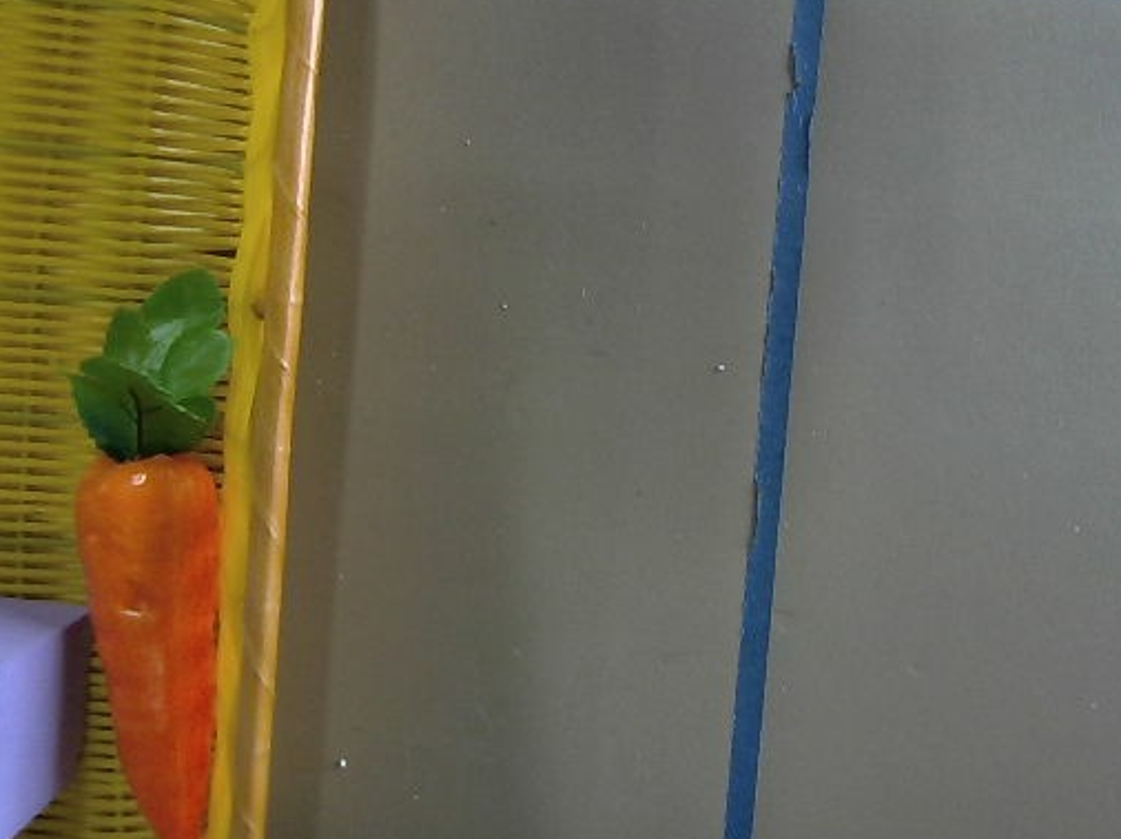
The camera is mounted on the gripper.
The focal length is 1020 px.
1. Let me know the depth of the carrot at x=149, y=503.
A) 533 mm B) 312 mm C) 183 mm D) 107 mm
B
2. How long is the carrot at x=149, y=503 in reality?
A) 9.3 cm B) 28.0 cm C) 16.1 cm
C
